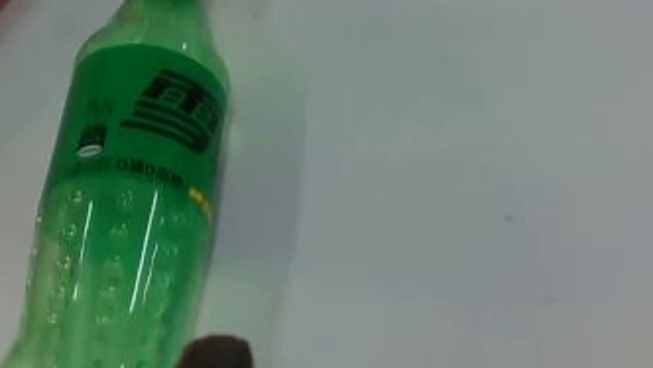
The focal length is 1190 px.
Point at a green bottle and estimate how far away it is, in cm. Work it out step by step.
Position in the image: (118, 262)
Endpoints: (42, 202), (210, 246)
Size in pixels = sqrt((210 - 42)^2 + (246 - 202)^2) = 174 px
Actual size: about 5.9 cm
Distance = focal length * actual size / size in pixels = 1190 * 5.9 / 174 = 40.4 cm
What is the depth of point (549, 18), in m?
0.527
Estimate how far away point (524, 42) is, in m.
0.519
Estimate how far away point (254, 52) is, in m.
0.519
